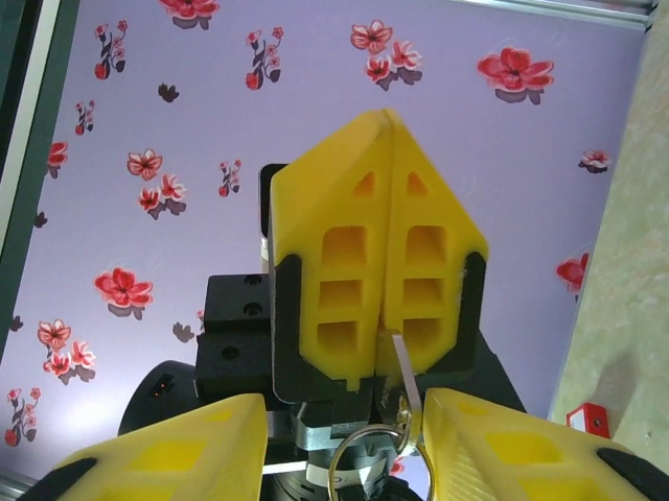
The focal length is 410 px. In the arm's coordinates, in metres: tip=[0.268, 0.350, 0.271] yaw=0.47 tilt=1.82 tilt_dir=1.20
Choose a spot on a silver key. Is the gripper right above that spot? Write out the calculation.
Silver key: pixel (405, 367)
Going straight down, the gripper lands at: (345, 410)
Error right in the image ≈ 0.012 m
Error up in the image ≈ -0.008 m (measured parallel to the ground, though from here the point appears above the landing spot)
Image right, in the arm's axes = (cos(yaw), sin(yaw)) = (cos(0.47), sin(0.47)) = (0.892, 0.453)
Image up, in the arm's axes = (-sin(yaw), cos(yaw)) = (-0.453, 0.892)
Move = error right · image right + error up · image up = 0.012 · (0.892, 0.453) + (-0.008) · (-0.453, 0.892) = (0.014, -0.002) m
Goal = tip + move = (0.268, 0.350) + (0.014, -0.002) = (0.282, 0.348) m
Distance to move = √(0.014² + (-0.002)²) = 0.014 m
Lined up (within 0.02 m)? 0.014 < 0.02, so yes
